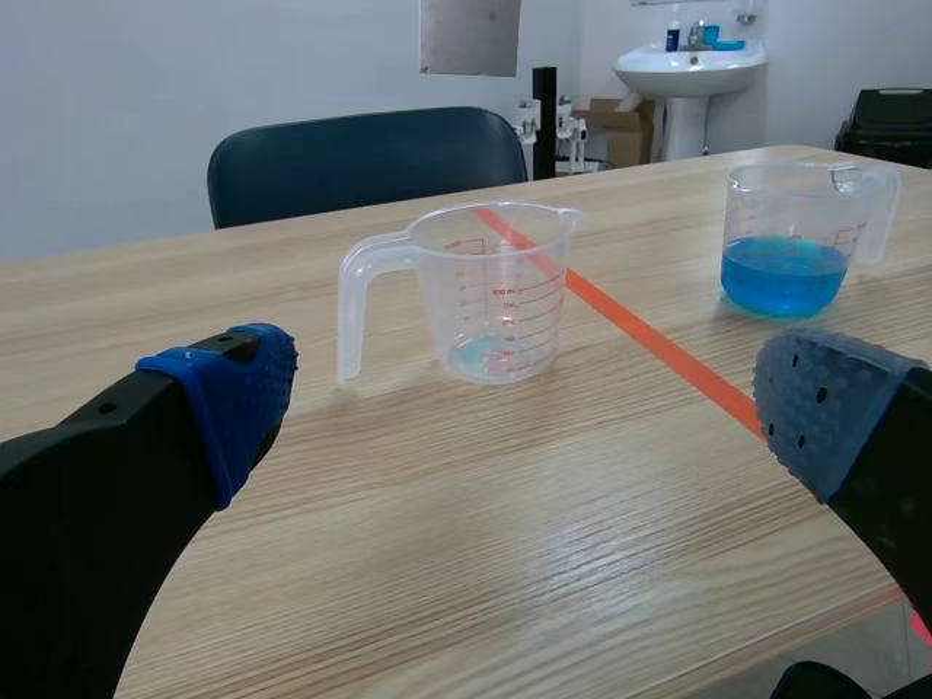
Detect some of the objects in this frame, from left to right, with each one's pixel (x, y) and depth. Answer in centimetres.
- blue chair: [284, 171]; 76.8 cm
- clear plastic measuring cup: [491, 275]; 28.6 cm
- cardboard box: [631, 133]; 223.8 cm
- soap bottle: [674, 29]; 203.2 cm
- white pedestal sink: [686, 80]; 198.7 cm
- metal faucet: [695, 41]; 206.4 cm
- clear plastic measuring cup: [794, 230]; 36.1 cm
- black case: [887, 125]; 212.8 cm

